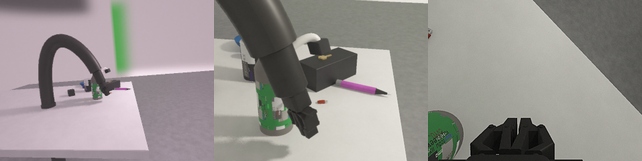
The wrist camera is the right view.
Estimate the distance between the camera and the point at <634, 17>. (in inches) Number only.
50.6
Please give distance of the point at <617, 7> from the point at <491, 30>. (in inches) Number only.
62.9
Could you work out the distance between the point at <634, 17> and the point at <519, 101>? (in inches) Number only.
69.6
does the point at <491, 30> sit further than 3 in away from the lens
Yes
So how far away from us is the point at <486, 12> in this picture? (in inches) Number only.
6.8
checking depth order, the point at <580, 66> or the point at <500, 72> nearer the camera?
point at <500, 72>
